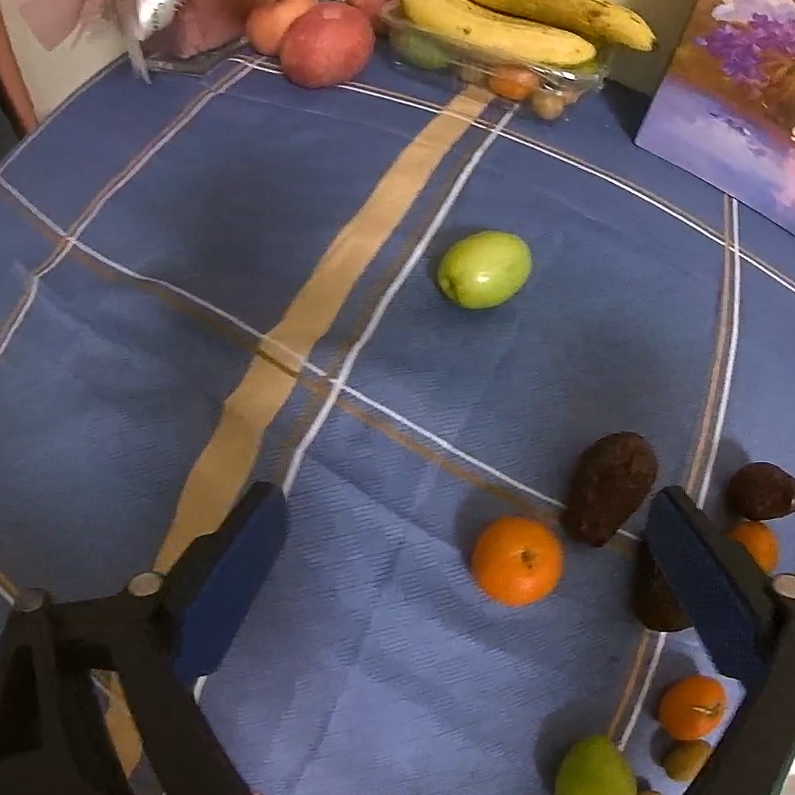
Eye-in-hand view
Grasp planning: width of the green fruit at pixel <484, 269>?
(A) 48 mm (B) 8 mm (C) 26 mm (D) 14 mm

(A) 48 mm

what depth is the green fruit at pixel <484, 269> at
(A) 228 mm (B) 349 mm

(A) 228 mm

What's the straight distance from the red fruit at pixel <327, 46> over to the green fruit at pixel <484, 269>?
(A) 227 mm (B) 813 mm (C) 430 mm (D) 1539 mm

(A) 227 mm

